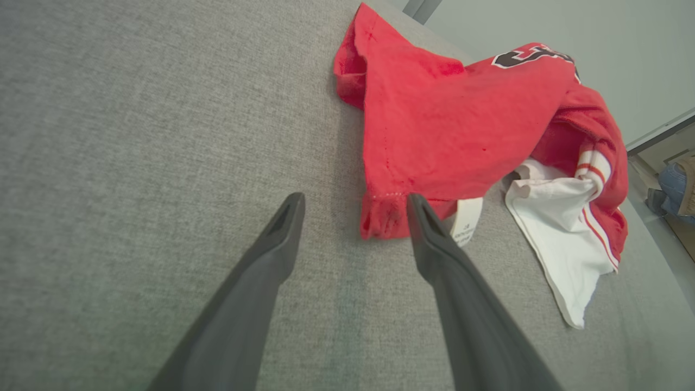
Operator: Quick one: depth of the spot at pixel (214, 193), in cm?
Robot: 10.1 cm
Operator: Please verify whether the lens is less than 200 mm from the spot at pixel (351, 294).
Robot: yes
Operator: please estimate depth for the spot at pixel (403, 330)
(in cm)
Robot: 11.6 cm
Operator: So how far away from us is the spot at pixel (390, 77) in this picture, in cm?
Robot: 17.2 cm
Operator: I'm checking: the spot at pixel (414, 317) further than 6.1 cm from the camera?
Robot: yes
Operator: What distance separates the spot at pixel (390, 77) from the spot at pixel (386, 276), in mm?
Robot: 123 mm
